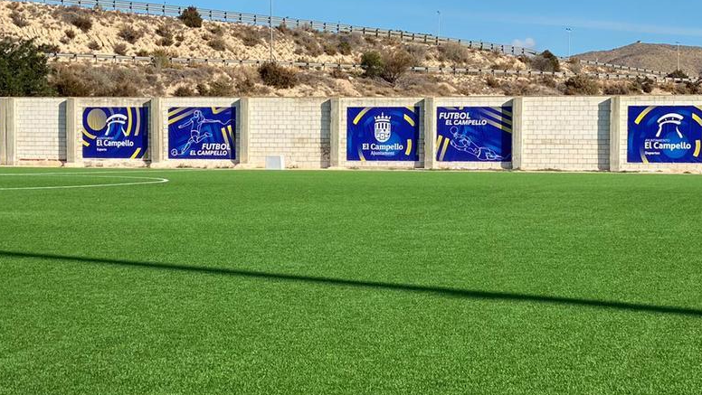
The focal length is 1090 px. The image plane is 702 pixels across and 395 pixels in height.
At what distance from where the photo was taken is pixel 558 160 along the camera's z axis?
43.4 meters

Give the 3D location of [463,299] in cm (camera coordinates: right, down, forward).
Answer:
(93, 84, 900)

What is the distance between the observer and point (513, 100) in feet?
143

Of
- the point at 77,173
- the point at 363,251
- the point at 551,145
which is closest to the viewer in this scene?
the point at 363,251

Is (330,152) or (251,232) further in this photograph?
(330,152)

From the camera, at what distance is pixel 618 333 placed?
24.7 ft

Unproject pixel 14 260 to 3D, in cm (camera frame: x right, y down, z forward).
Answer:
(-360, 68, 1165)

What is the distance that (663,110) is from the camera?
42347 millimetres

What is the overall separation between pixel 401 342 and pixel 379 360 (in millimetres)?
609

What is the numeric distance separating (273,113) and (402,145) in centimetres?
562

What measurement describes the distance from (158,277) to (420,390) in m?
4.95

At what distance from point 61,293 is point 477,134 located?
117ft

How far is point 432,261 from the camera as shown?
11610 mm

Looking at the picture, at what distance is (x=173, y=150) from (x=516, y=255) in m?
36.2

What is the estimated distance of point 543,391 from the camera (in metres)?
5.88

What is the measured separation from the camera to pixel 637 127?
42.6 m

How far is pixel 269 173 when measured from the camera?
38.0 meters

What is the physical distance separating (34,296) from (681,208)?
45.4 ft

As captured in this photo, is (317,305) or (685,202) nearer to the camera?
(317,305)

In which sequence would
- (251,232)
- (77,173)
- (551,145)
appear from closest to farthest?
(251,232) → (77,173) → (551,145)

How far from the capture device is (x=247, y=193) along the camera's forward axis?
2441 centimetres

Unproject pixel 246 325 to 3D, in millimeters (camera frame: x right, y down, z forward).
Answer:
(-752, 924, 7845)

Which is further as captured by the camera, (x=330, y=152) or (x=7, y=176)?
(x=330, y=152)
